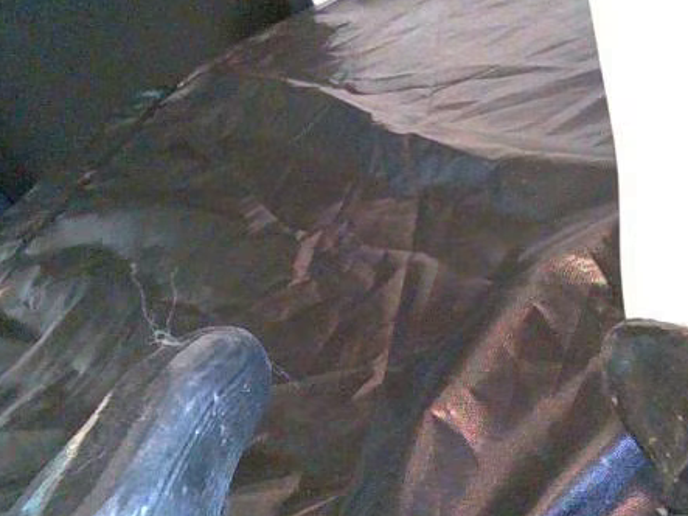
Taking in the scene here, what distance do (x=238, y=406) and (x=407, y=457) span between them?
0.075 metres

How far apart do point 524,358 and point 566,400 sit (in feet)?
0.060

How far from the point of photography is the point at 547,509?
117mm

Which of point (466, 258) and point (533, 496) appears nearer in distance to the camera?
point (533, 496)

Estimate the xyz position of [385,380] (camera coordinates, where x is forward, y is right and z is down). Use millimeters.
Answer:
(179, 12, 35)

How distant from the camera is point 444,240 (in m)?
0.226

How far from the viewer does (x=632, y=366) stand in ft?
0.298

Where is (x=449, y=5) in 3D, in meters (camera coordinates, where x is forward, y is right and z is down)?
(0.477, 0.081, -0.190)

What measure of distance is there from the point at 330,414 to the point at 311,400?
1.1 cm

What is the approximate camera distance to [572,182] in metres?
0.206

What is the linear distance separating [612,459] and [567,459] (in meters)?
0.010

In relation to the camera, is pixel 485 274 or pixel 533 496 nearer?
pixel 533 496

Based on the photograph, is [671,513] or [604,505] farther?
[604,505]

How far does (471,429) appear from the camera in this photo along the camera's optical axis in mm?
144

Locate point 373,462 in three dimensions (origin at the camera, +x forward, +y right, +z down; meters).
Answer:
(0.154, 0.008, 0.051)

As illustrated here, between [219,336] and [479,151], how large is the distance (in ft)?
0.639

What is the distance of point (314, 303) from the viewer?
0.776 feet

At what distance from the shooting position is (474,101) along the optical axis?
1.059 ft

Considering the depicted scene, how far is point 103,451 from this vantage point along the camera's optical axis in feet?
0.213

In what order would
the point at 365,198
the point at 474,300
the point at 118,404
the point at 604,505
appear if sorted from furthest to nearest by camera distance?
the point at 365,198, the point at 474,300, the point at 604,505, the point at 118,404

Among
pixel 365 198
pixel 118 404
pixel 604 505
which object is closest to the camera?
pixel 118 404

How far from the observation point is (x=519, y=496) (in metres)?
0.124
